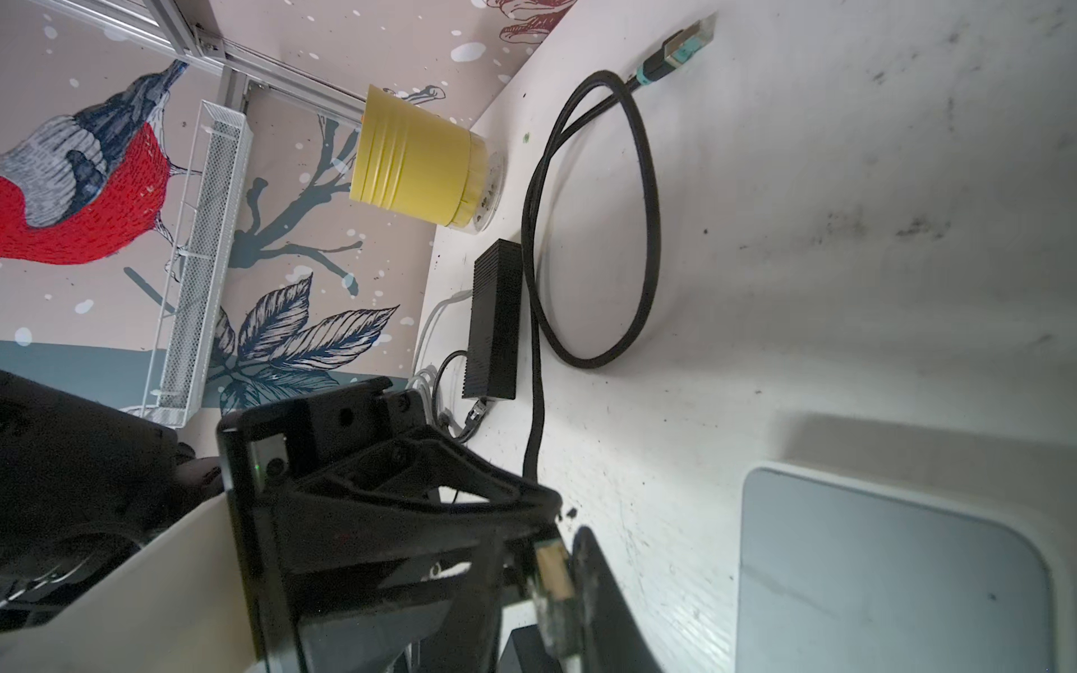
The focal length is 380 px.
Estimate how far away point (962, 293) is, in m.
0.11
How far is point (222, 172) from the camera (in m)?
0.60
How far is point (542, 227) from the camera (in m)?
0.34
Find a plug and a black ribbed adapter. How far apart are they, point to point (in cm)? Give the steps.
Plug: at (693, 38), depth ≈ 20.2 cm
Black ribbed adapter: at (499, 264), depth ≈ 35.3 cm
Offset in the image plane ≈ 14.9 cm
Depth offset = 35.3 − 20.2 = 15.1 cm
Total distance = √(offset in the image plane² + depth offset²) = √(14.9² + 15.1²) = 21.2 cm
